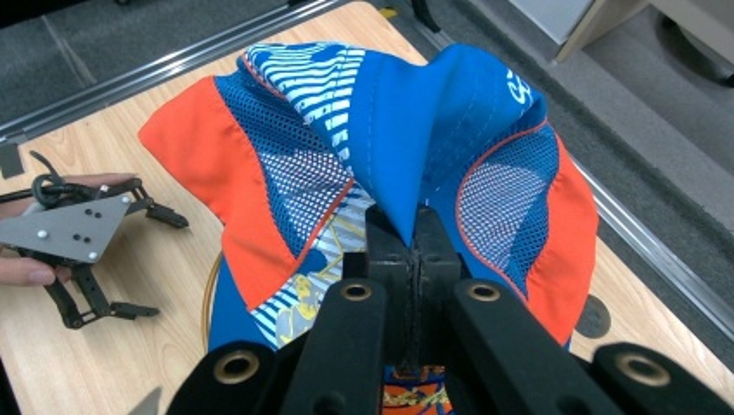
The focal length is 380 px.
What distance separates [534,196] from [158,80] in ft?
4.410

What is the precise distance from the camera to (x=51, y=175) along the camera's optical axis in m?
0.308

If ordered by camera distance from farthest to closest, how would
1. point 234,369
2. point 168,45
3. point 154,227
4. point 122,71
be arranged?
1. point 168,45
2. point 122,71
3. point 154,227
4. point 234,369

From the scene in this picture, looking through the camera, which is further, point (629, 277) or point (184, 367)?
point (629, 277)

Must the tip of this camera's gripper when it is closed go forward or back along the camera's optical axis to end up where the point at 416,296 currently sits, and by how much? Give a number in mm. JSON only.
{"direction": "back", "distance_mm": 29}

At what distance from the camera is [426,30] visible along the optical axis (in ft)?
4.683

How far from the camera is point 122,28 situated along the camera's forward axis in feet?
4.266

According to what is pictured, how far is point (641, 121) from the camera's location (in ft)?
4.330

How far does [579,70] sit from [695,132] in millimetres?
451

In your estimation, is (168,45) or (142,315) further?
(168,45)

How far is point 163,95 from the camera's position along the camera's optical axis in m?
0.490

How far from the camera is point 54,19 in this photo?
1.289m

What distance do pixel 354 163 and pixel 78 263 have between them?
0.341 meters

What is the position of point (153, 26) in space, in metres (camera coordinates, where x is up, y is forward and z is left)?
(0.638, 1.319, 0.753)

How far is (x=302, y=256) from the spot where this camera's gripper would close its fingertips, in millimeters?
39

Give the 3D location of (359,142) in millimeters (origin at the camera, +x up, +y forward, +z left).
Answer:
(17, 98, 2)

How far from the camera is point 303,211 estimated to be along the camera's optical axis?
134 mm

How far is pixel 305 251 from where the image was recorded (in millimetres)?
133

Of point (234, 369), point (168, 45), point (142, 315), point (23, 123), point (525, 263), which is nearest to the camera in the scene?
point (234, 369)

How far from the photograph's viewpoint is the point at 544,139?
0.135 m

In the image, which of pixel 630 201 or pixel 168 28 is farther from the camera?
pixel 168 28

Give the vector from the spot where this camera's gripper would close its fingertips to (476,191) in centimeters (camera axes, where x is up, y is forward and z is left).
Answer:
(1.2, 2.1, -3.0)

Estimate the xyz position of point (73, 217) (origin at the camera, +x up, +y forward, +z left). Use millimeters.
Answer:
(-8, 285, 224)

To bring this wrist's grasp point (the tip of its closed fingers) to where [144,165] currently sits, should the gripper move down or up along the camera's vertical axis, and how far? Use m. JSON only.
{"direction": "up", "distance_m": 0.057}

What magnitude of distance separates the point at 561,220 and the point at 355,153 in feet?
0.268

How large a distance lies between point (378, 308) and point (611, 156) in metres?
1.454

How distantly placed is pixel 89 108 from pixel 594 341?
1375 millimetres
